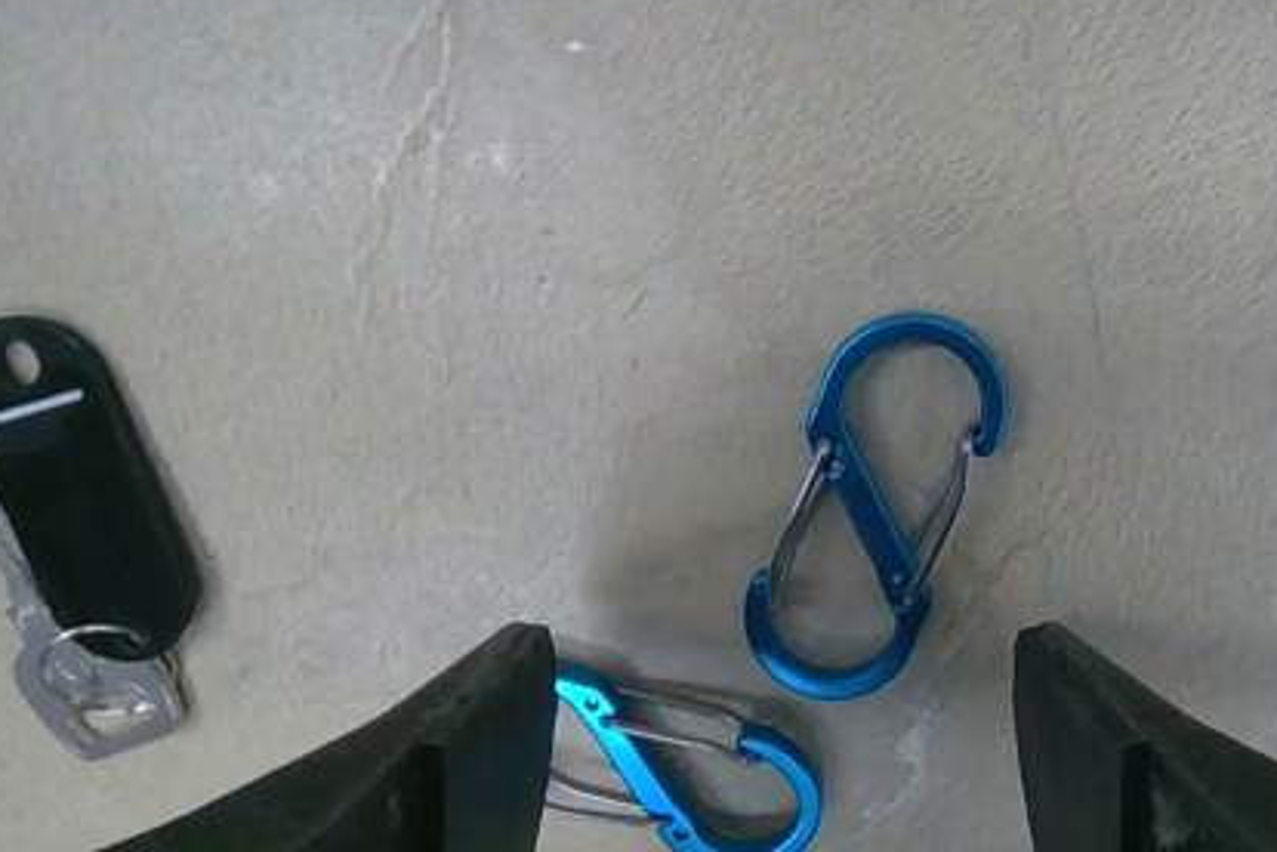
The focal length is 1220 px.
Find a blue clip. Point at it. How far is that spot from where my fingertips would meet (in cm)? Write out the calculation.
Where the fingertips would meet: at (782, 651), depth ≈ 15.0 cm
Blue clip: at (905, 554), depth ≈ 15.1 cm
Ahead = object depth - fingertip depth = 15.1 - 15.0 = 0.1 cm
Right of the fingertips ≈ 1.5 cm
Down from the fingertips ≈ -1.2 cm
Total distance = √(ahead² + right² + down²) = √(0.1² + 1.5² + (-1.2)²) = 1.9 cm
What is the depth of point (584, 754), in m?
0.171
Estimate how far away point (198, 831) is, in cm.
8.5
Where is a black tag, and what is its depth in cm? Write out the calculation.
Position in the image: (69, 467)
Opposite edges: (0, 318), (157, 657)
Apparent size = √((157 - 0)² + (657 - 318)²) = 374 px
Physical size ≈ 4.9 cm
Depth = focal length · physical size / apparent size = 1220 · 4.9 / 374 = 16.0 cm
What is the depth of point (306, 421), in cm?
15.9
